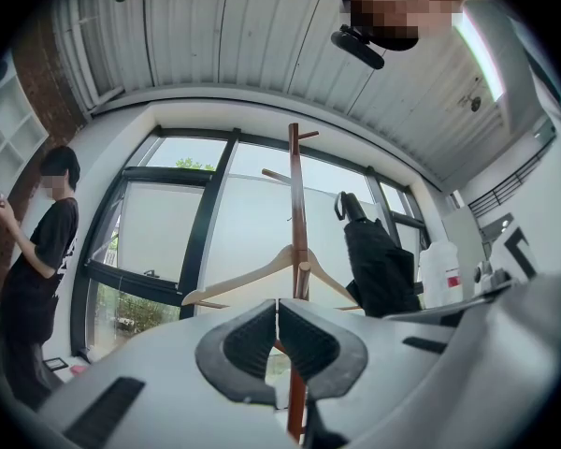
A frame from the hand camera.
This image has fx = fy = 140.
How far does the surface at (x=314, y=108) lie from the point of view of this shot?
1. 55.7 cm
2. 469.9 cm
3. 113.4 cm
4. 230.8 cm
3.
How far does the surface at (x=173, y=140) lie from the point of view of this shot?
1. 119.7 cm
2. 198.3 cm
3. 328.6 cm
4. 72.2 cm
1.
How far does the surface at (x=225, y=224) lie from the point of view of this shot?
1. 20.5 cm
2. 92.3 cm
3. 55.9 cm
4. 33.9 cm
2.
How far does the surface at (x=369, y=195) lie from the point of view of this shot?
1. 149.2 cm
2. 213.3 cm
1.
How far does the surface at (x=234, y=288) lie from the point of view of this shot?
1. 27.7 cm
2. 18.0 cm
1.
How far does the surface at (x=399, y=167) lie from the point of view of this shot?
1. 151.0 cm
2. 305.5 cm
1.
